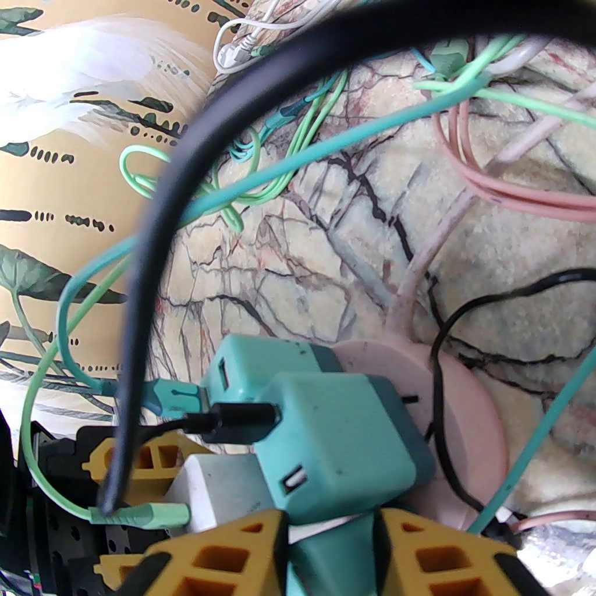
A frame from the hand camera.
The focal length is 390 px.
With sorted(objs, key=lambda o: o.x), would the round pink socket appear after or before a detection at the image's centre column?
after
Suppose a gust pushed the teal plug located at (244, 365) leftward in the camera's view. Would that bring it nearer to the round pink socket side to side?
no
